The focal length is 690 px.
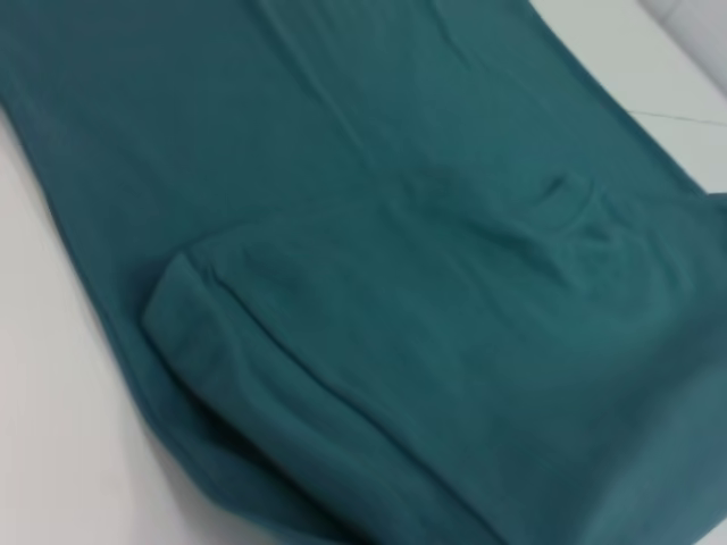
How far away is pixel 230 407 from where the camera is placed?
0.237 metres

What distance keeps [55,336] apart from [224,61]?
0.666 feet

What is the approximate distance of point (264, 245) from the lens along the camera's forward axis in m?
0.301

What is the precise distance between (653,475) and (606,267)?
14.3 centimetres

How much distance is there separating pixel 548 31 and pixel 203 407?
53.4 cm

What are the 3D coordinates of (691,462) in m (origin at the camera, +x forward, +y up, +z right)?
(0.353, -0.094, 0.170)

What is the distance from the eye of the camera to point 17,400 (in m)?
0.218

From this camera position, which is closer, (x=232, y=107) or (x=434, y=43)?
(x=232, y=107)

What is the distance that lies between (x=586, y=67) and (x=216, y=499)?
1.868 ft

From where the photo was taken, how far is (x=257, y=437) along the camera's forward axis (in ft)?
0.770

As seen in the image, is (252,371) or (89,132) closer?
(252,371)

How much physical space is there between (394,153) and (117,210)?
176mm

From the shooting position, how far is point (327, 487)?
0.235m

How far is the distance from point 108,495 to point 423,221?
0.218 metres

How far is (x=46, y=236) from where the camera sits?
0.856 ft

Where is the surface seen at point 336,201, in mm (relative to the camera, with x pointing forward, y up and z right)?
(347, 38, -10)

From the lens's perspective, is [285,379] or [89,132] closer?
[285,379]

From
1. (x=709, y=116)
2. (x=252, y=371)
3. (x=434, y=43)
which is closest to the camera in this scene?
(x=252, y=371)

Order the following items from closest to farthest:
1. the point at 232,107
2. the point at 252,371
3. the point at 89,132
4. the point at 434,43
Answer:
the point at 252,371 → the point at 89,132 → the point at 232,107 → the point at 434,43

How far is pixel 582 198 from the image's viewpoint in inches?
18.73

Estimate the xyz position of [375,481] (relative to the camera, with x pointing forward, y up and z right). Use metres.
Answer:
(0.242, -0.072, 0.007)

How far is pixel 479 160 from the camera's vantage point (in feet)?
1.450

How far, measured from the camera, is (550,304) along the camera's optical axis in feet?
1.243
